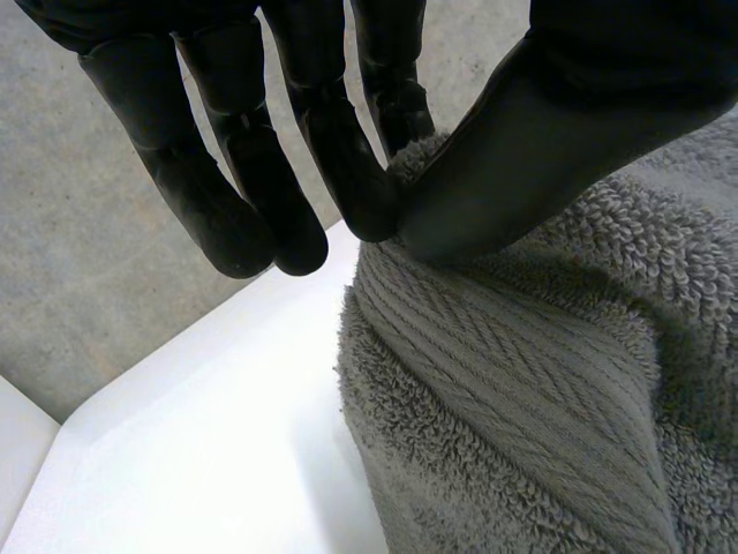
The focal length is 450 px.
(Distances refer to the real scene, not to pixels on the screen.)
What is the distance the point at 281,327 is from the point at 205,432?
0.130m

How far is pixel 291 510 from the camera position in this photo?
25.1cm

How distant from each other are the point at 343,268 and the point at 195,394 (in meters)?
0.200

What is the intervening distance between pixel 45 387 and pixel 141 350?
0.122 m

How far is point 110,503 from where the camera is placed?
1.167ft

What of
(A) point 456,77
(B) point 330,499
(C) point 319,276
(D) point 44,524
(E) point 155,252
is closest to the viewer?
(B) point 330,499

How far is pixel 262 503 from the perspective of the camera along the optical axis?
0.267 metres

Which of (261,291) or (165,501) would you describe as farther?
(261,291)

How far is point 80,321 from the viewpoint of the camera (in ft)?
1.908

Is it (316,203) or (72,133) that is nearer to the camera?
(72,133)

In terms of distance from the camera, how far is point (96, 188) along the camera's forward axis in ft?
1.811

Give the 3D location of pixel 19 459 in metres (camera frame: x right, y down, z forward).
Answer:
(-0.379, 0.193, 0.484)

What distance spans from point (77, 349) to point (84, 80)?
33.4 centimetres

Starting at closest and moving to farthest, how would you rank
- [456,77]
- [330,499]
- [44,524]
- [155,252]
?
[330,499], [44,524], [155,252], [456,77]

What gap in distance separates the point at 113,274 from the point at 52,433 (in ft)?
0.691

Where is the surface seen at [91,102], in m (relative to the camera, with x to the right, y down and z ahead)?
(-0.328, -0.211, 0.528)

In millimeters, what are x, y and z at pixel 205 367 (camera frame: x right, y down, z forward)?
(-174, 92, 479)

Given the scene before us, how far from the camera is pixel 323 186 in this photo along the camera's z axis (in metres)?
0.654

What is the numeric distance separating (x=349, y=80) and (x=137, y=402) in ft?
1.621

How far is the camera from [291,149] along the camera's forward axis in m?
0.626

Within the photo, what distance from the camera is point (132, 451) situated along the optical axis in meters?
0.410

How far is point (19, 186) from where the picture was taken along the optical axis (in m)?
0.523

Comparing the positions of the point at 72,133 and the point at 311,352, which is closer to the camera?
the point at 311,352
